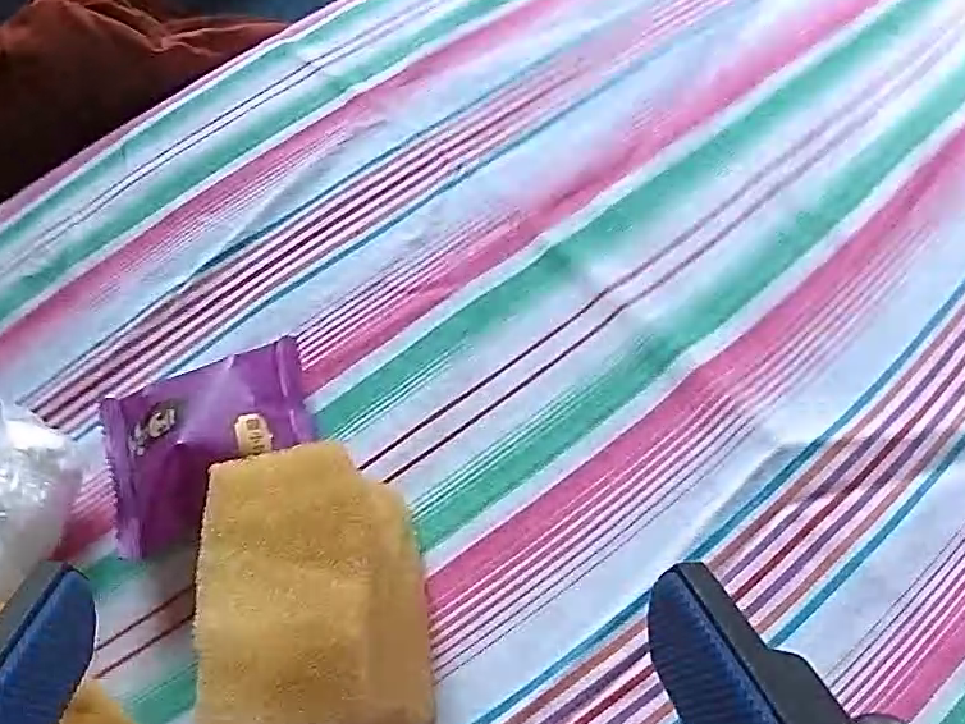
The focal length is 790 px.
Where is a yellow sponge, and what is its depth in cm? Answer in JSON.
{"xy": [311, 612], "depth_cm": 14.4}
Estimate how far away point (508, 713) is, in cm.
17.1
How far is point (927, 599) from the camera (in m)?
0.151
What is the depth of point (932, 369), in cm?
18.3
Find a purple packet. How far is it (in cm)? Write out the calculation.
Pixel: (227, 409)
Edge pixels: (114, 481), (311, 414)
Apparent size = √((311 - 114)² + (481 - 414)²) = 208 px
Real size ≈ 5.9 cm
Depth = focal length × real size / apparent size = 790 × 5.9 / 208 = 22.4 cm
